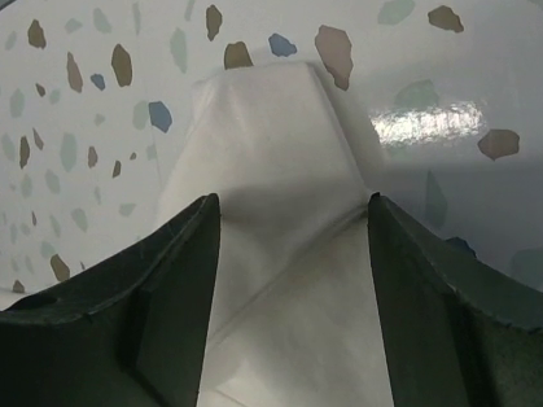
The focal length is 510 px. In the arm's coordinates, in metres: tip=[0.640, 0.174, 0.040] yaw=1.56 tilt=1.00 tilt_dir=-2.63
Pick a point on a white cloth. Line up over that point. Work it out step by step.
White cloth: at (294, 379)
Going straight down, the gripper lands at: (293, 209)
Gap right in the picture: about -0.005 m
Gap up in the picture: about -0.056 m
Picture right, in the arm's axes = (cos(yaw), sin(yaw)) = (cos(1.56), sin(1.56)) = (0.011, 1.000)
Picture up, in the arm's axes = (-sin(yaw), cos(yaw)) = (-1.000, 0.011)
Move = gap right * picture right + gap up * picture up = -0.005 * (0.011, 1.000) + (-0.056) * (-1.000, 0.011) = (0.056, -0.006) m
New position = tip + move = (0.640, 0.174) + (0.056, -0.006) = (0.696, 0.168) m
Length of the move = sqrt(0.056^2 + (-0.006)^2) = 0.056 m
Lined up already (within 0.02 m)? 0.056 >= 0.02, so no
